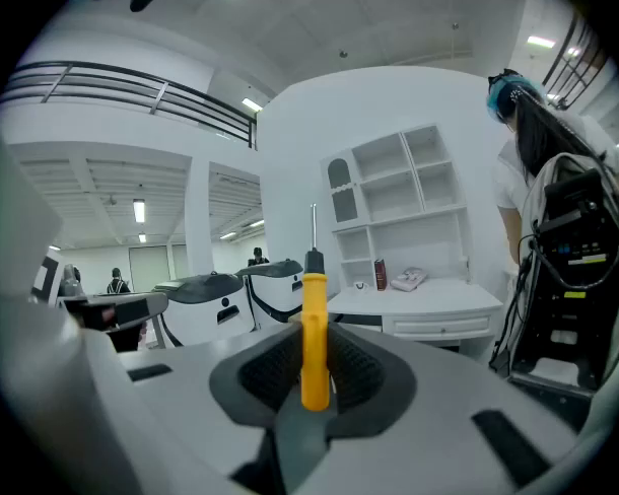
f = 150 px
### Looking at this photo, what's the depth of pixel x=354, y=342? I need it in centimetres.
About 7.4 centimetres from the camera.

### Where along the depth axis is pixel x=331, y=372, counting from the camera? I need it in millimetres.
About 93 millimetres from the camera.

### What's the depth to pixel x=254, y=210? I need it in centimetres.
It's roughly 424.7 centimetres from the lens.

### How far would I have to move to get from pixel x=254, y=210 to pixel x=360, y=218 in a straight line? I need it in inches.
About 150.4 inches.

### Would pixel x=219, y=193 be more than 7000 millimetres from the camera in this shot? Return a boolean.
False

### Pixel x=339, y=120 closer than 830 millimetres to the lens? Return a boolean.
False

